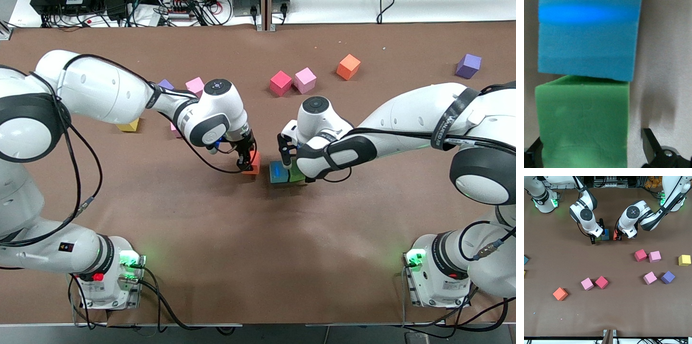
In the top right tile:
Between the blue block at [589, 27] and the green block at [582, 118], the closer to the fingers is the green block.
